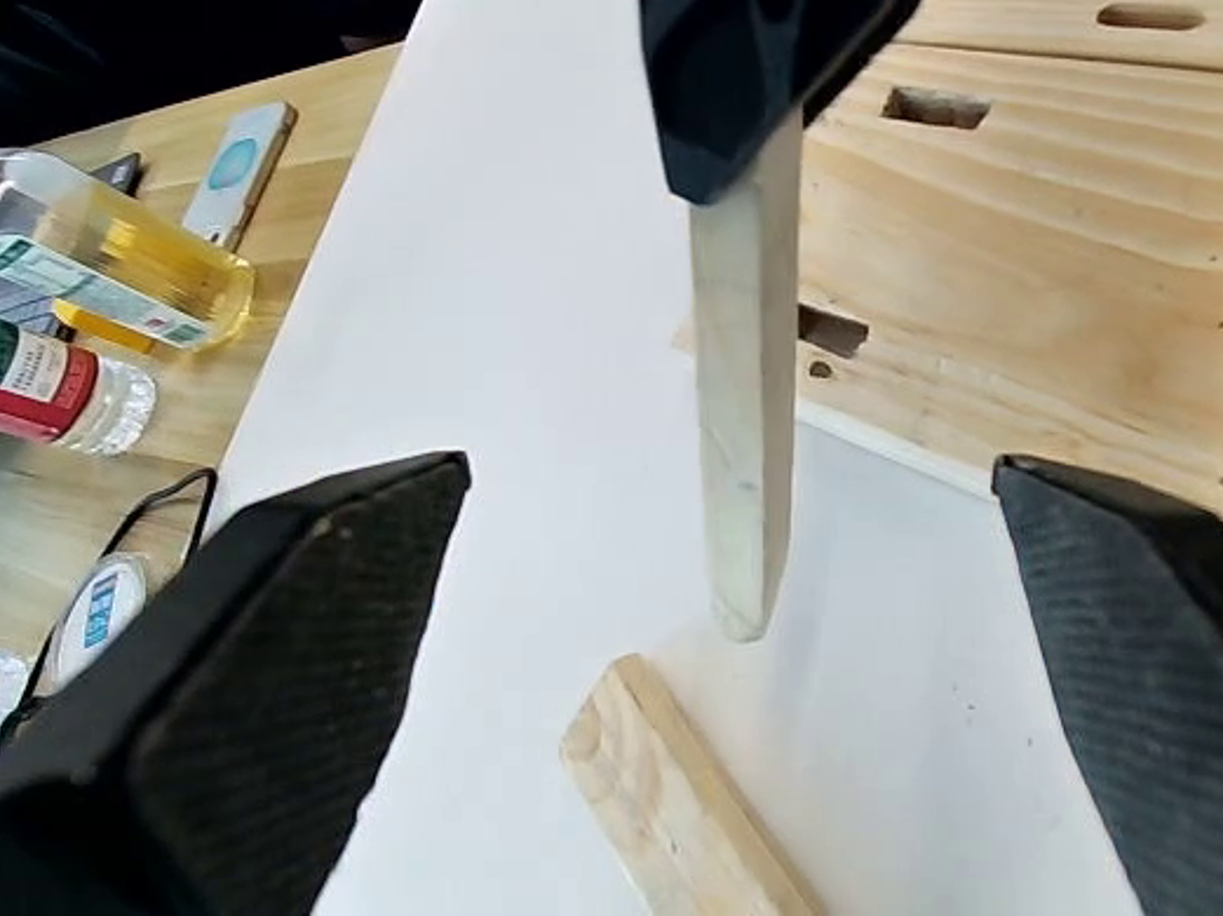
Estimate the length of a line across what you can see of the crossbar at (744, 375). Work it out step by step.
Real size ~ 1.6 cm
Endpoints: (696, 375), (795, 377)
Size in pixels = sqrt((795 - 696)**2 + (377 - 375)**2) = 99 px
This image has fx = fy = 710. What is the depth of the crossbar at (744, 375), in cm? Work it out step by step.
Distance from the camera = focal length * real size / size in pixels = 710 * 1.6 / 99 = 11.5 cm
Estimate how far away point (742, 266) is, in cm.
9.8
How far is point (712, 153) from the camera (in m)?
0.080
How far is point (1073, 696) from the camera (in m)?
0.078
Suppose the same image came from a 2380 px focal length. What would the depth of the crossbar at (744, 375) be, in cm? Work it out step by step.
Distance from the camera = focal length * real size / size in pixels = 2380 * 1.6 / 99 = 38.5 cm
